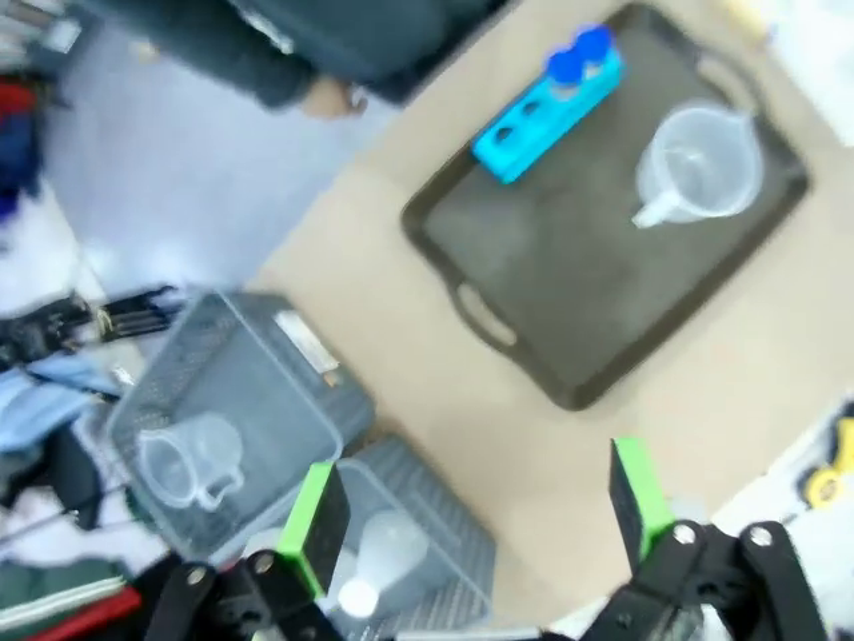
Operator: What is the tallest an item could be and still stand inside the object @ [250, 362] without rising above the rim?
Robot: about 12.2 cm
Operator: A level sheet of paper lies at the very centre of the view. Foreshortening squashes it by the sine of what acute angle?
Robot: about 74 deg
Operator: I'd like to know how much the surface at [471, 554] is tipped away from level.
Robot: about 85 deg
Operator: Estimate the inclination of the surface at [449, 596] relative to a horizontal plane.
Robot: about 90 deg
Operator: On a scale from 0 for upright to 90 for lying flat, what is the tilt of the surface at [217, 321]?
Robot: about 2 deg
